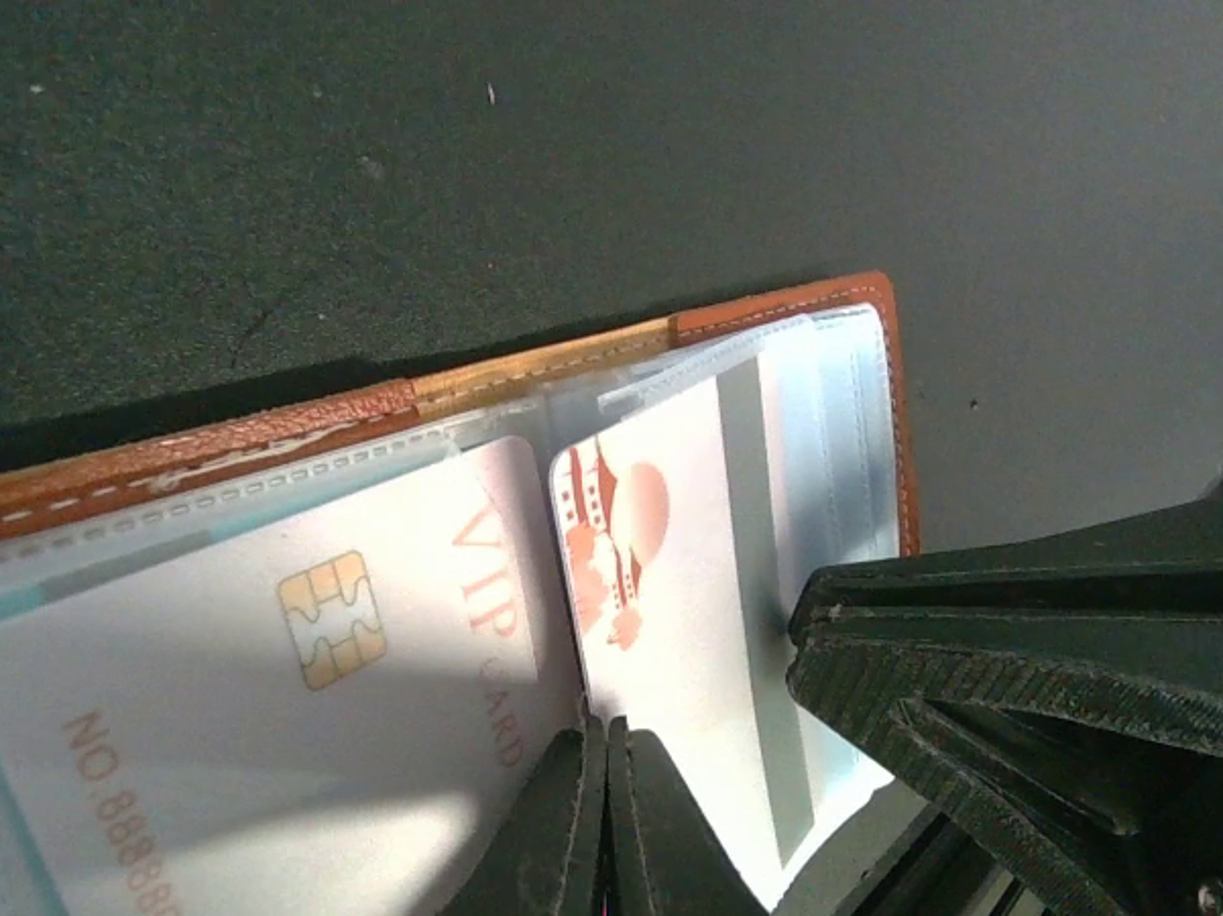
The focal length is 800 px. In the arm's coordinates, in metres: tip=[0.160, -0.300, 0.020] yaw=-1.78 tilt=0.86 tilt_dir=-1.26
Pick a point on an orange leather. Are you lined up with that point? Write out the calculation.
Orange leather: pixel (17, 503)
Going straight down, the gripper lands at: (534, 741)
Error right in the picture ≈ -0.055 m
Error up in the picture ≈ 0.034 m
Picture right, in the arm's axes = (cos(yaw), sin(yaw)) = (cos(-1.78), sin(-1.78)) = (-0.208, -0.978)
Picture up, in the arm's axes = (-sin(yaw), cos(yaw)) = (0.978, -0.208)
Move = error right × picture right + error up × picture up = -0.055 × (-0.208, -0.978) + 0.034 × (0.978, -0.208) = (0.045, 0.047) m
Goal = tip + move = (0.160, -0.300) + (0.045, 0.047) = (0.205, -0.253) m
Distance to move = √(0.045² + 0.047²) = 0.065 m
Lined up (within 0.02 m)? 0.065 ≥ 0.02, so no
